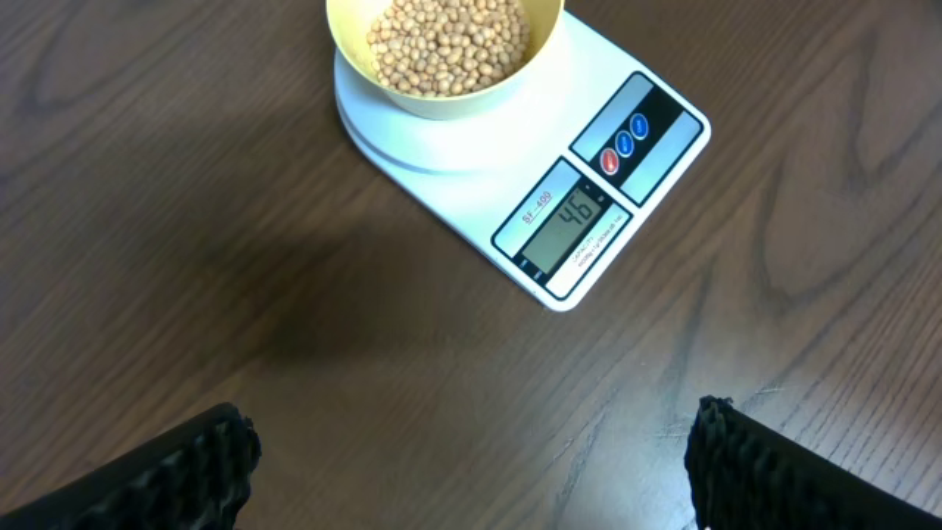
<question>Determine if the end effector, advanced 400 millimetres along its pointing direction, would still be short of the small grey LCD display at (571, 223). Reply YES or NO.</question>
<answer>NO</answer>
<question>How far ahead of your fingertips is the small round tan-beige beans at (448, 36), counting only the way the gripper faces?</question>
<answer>226 millimetres</answer>
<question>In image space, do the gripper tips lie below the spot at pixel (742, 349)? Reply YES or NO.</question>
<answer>YES</answer>
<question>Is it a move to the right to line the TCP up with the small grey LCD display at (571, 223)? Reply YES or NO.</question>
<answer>YES</answer>
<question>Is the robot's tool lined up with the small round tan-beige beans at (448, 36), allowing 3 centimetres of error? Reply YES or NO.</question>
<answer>NO</answer>
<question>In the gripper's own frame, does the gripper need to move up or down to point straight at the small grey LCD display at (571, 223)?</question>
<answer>down</answer>
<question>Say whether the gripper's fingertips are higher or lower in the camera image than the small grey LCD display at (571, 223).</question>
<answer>lower</answer>
